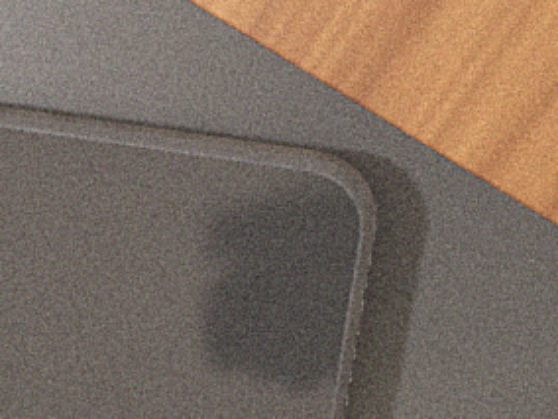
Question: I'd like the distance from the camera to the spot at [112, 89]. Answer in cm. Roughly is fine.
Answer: 17 cm from the camera.

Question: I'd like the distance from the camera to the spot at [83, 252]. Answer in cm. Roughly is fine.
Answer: The camera is 17 cm from the spot at [83, 252].

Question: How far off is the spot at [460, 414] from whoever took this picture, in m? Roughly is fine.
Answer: It's about 0.17 m away.

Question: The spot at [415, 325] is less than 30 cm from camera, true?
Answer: Yes

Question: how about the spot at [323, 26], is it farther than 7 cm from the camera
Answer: Yes

